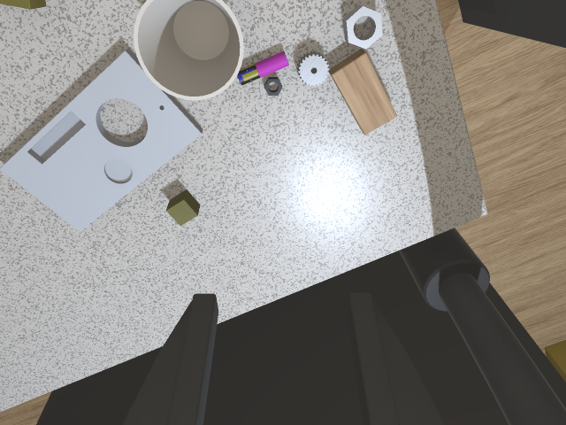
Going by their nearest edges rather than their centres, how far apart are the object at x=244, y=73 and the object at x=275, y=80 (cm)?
~0.4 centimeters
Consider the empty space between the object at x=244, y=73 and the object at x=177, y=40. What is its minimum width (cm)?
~1.7 centimeters
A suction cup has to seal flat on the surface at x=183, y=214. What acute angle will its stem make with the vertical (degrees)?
~0 degrees
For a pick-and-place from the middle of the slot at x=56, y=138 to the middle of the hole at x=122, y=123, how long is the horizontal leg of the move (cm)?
~6.9 centimeters
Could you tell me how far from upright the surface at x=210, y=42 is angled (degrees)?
~90 degrees
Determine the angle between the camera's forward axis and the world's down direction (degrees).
~31 degrees
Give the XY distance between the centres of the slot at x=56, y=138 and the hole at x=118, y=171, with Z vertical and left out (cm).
~6.6 centimeters
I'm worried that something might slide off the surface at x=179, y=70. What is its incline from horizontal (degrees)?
~82 degrees
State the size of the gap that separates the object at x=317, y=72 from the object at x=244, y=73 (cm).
~0.8 centimeters
